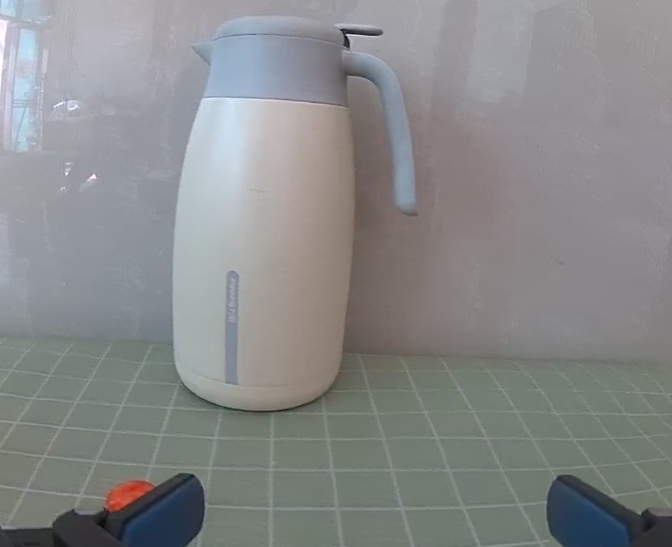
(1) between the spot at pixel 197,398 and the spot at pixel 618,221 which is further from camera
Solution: the spot at pixel 618,221
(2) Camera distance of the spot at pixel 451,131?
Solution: about 0.45 metres
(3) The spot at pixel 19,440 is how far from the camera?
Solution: about 0.30 metres
